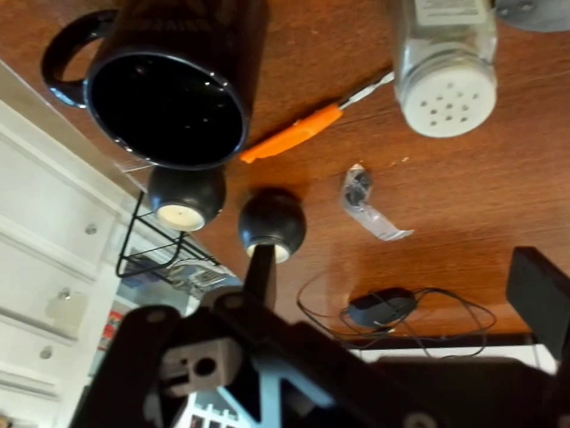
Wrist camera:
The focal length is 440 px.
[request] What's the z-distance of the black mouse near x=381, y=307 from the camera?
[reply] The camera sees the black mouse near x=381, y=307 at a depth of 0.596 m.
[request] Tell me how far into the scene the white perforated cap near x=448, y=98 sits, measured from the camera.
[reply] In this image, the depth of the white perforated cap near x=448, y=98 is roughly 0.192 m.
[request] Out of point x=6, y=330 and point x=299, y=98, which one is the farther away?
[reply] As for point x=6, y=330 and point x=299, y=98, the farther away is point x=6, y=330.
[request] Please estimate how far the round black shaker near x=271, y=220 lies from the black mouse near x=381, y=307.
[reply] The estimated distance from the black mouse near x=381, y=307 to the round black shaker near x=271, y=220 is 0.270 m.
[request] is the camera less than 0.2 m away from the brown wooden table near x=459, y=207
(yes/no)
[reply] no
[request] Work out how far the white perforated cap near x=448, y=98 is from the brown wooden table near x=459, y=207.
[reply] The white perforated cap near x=448, y=98 and the brown wooden table near x=459, y=207 sit about 0.261 m from each other.
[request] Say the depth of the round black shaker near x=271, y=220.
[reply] Measured from the camera, the round black shaker near x=271, y=220 is 0.405 m away.
